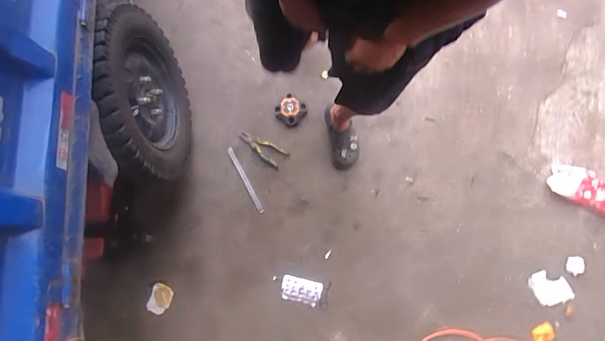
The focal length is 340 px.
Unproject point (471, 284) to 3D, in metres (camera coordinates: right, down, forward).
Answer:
(0.579, 0.390, 1.180)

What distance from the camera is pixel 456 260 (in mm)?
1191

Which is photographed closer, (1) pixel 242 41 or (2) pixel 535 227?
(2) pixel 535 227

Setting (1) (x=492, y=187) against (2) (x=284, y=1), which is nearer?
(2) (x=284, y=1)

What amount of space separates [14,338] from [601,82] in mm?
1849

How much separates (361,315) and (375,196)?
41.5 cm

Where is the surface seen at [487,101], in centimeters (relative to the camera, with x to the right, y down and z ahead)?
(70.1, -26.1, 130.7)

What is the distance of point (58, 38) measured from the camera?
0.664m

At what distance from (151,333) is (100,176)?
25.87 inches

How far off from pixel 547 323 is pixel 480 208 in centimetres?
42.6

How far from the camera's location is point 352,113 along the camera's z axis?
1146 mm

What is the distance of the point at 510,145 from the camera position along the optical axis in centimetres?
126.4

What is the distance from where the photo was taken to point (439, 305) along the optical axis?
3.867 feet

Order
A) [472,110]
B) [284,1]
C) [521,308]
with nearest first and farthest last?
[284,1]
[521,308]
[472,110]

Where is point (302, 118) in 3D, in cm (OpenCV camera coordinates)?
(-0.1, -19.5, 129.2)

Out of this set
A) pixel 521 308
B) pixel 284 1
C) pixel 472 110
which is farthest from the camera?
pixel 472 110

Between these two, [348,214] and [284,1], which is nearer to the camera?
[284,1]

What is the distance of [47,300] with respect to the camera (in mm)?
538

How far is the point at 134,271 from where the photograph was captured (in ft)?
3.813

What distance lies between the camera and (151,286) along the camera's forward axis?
118.3 cm

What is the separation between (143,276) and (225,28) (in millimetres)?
1001

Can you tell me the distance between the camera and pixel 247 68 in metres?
1.373

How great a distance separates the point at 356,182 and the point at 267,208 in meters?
0.332
